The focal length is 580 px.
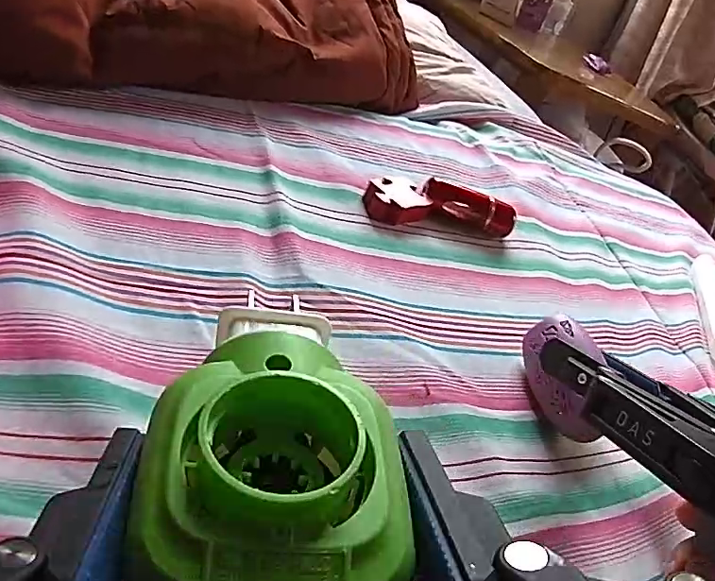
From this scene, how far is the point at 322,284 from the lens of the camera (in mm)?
299

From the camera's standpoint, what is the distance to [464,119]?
0.598 metres

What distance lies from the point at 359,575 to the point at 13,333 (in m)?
0.177

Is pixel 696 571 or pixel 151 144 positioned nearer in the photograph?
pixel 696 571

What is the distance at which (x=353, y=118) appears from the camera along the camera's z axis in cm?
47.9

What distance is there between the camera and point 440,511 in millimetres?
91

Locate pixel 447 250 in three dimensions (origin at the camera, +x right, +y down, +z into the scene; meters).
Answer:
(0.061, -0.026, 0.387)

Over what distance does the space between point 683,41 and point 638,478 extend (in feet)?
5.394

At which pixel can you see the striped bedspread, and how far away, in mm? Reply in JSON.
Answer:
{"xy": [178, 234], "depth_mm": 288}

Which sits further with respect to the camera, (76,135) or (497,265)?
(497,265)

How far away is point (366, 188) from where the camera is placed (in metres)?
0.385

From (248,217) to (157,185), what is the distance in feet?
0.182

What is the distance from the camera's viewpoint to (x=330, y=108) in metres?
0.481

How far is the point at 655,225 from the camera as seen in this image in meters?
0.621

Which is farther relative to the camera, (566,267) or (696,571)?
(566,267)

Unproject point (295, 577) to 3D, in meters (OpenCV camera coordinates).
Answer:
(-0.008, 0.044, 0.081)

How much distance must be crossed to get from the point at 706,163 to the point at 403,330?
1672 mm

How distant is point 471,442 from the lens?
260mm
